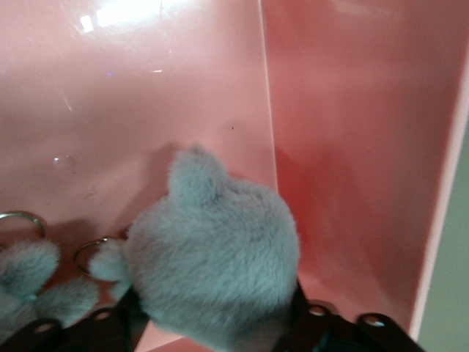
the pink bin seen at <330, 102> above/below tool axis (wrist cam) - 0.095 m up
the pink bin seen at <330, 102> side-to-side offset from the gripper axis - 0.047 m to the right
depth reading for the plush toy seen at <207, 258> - 0.111 m
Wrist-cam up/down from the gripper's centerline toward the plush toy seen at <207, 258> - up
